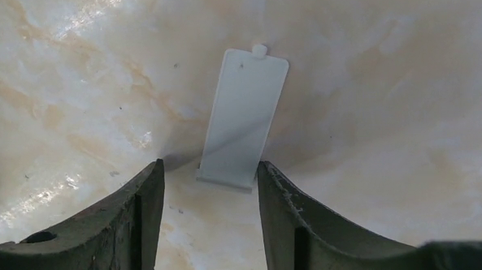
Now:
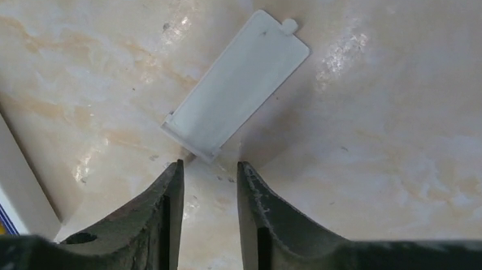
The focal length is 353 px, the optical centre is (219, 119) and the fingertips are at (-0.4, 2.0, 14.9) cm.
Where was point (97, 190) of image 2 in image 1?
[37, 187]
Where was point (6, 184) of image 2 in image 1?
out of view
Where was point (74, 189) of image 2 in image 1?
[11, 180]
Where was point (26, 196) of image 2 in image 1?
out of view
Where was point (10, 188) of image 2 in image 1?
out of view
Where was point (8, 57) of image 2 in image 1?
out of view
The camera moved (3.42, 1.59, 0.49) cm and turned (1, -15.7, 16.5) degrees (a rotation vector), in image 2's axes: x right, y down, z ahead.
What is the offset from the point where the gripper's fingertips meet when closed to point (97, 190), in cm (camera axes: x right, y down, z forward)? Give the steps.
In image 1: (37, 187)
Lens distortion: small
With the camera's turn undone = (37, 187) rotated by (-1, 15.7, -16.5) degrees = (170, 219)
Parallax in x = 170 - 97 = 73 px
Pixels from centre = 170 - 219 = -49 px
Depth = (focal length * move right - pixels from centre * move ahead) / parallax = (353 * 3.42 - (-49) * 0.49) / 73 = (1207.26 - (-24.01)) / 73 = 1231.27 / 73 = 16.9 cm
Right of the camera = (x - centre x) * depth / focal length = (97 - 219) * 16.9 / 353 = -5.8 cm
Down from the camera = (y - centre y) * depth / focal length = (190 - 119) * 16.9 / 353 = 3.4 cm
From the fingertips = (right, down, depth) - fingertips = (-5.8, 3.4, 16.9) - (-0.4, 2.0, 14.9) = (-5.4, 1.4, 2.0) cm
Between the fingers? no
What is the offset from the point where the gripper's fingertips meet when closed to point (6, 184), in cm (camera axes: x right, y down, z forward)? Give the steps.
In image 1: out of view, so can't triangulate
Depth by eye ≈ 15.2 cm
Right of the camera = (x - centre x) * depth / focal length = (6 - 219) * 15.2 / 353 = -9.2 cm
Down from the camera = (y - centre y) * depth / focal length = (184 - 119) * 15.2 / 353 = 2.8 cm
From the fingertips = (right, down, depth) - fingertips = (-9.2, 2.8, 15.2) - (-0.4, 2.0, 14.9) = (-8.8, 0.8, 0.3) cm
Between the fingers? no
